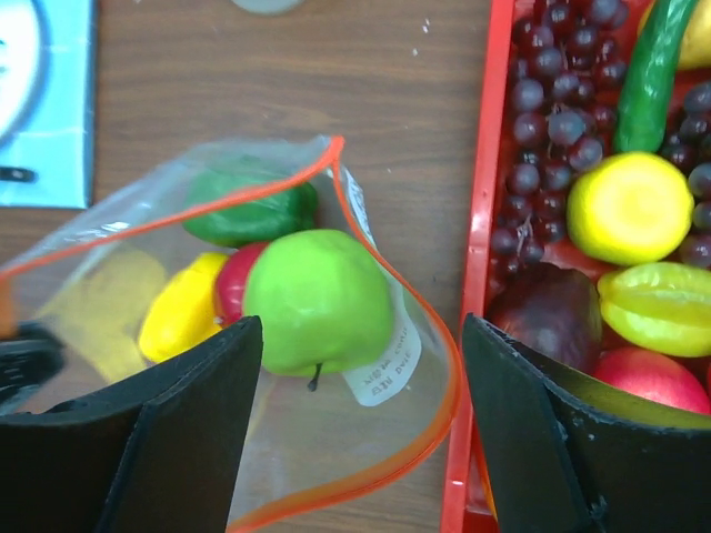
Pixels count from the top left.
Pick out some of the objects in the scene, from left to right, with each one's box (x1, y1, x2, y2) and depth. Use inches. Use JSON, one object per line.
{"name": "blue box", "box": [0, 0, 98, 209], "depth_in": 16.1}
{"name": "green chili pepper", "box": [183, 158, 318, 248], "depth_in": 11.7}
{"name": "red apple", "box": [213, 242, 269, 328], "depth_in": 10.5}
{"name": "green apple", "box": [242, 229, 394, 390], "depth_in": 7.7}
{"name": "red tray", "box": [440, 0, 711, 533], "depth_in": 10.5}
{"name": "dark purple eggplant", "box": [485, 262, 602, 372], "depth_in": 10.4}
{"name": "purple grape bunch", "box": [491, 0, 629, 278], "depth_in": 10.9}
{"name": "yellow lemon", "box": [567, 152, 694, 265], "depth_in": 10.5}
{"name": "red apple", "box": [592, 348, 711, 414], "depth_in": 10.2}
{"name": "green chili pepper", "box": [613, 0, 699, 152], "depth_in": 10.7}

